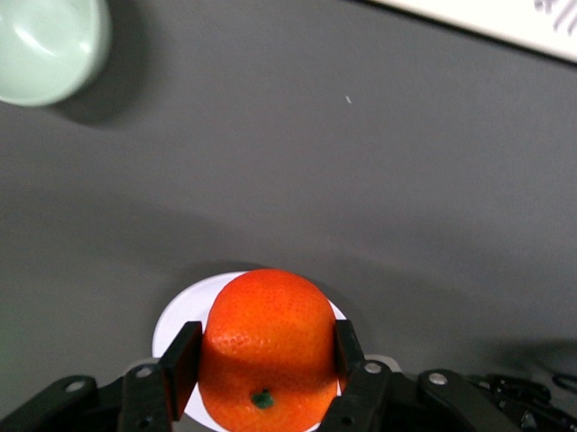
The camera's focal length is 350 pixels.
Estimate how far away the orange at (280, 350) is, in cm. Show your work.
True size ≈ 5.4 cm
Edge pixels: (201, 350), (333, 350)
Apparent size = 333 - 201 = 132 px
Depth = focal length · true size / apparent size = 350 · 5.4 / 132 = 14.3 cm
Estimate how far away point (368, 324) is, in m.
0.388
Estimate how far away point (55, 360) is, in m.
0.424
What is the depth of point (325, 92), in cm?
31.1
